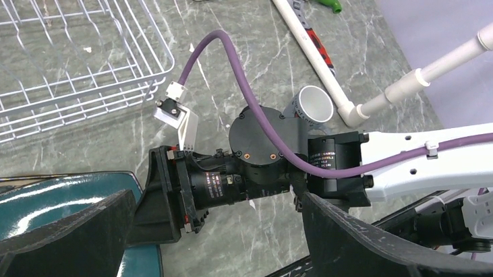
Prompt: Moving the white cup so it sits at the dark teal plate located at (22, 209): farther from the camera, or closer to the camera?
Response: closer

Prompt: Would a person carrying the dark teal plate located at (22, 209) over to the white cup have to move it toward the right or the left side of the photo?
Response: right

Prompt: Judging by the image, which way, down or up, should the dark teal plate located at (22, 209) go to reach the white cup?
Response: up

